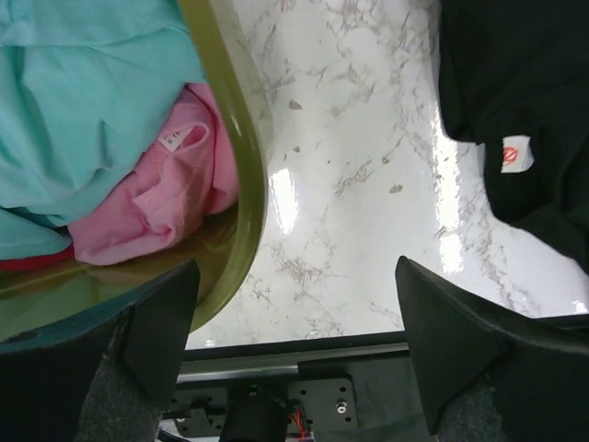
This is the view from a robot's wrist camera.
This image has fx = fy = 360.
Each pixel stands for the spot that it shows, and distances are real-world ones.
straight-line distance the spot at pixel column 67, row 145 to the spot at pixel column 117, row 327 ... 17.8 cm
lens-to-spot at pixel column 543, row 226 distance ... 27.9 cm
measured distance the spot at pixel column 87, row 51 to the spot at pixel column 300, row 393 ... 33.7 cm
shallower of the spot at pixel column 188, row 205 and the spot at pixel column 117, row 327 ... The spot at pixel column 117, row 327
